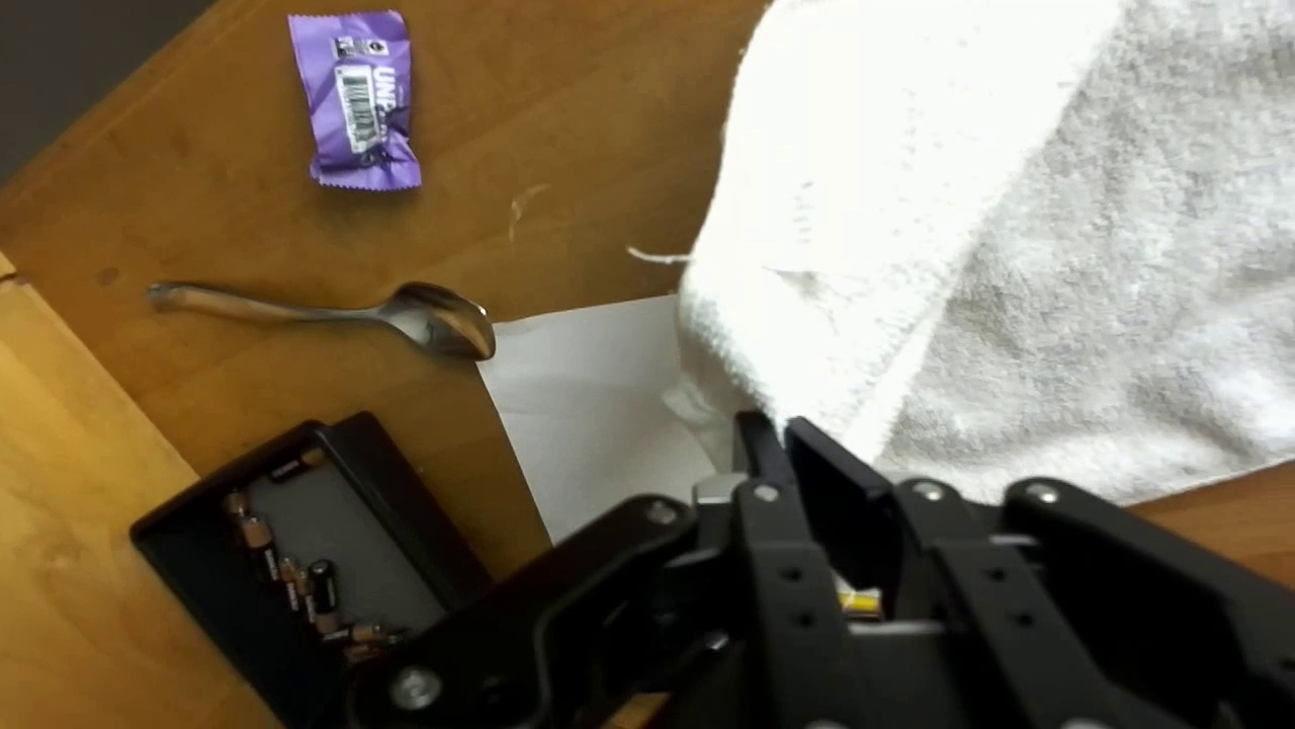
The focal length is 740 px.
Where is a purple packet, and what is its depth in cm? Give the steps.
Position in the image: (348, 47)
Endpoints: (308, 105), (410, 97)
Size in the image = √((410 − 308)² + (105 − 97)²) = 102 px
Real size ≈ 3.9 cm
Depth = focal length × real size ÷ size in the image = 740 × 3.9 ÷ 102 = 28.3 cm
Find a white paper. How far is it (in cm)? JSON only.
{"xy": [582, 371], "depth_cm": 36.0}
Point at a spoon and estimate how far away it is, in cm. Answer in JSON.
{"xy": [442, 322], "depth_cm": 34.9}
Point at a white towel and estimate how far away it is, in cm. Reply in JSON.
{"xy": [986, 287], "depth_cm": 28.8}
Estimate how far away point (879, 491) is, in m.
0.13
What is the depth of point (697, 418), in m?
0.18
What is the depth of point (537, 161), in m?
0.31
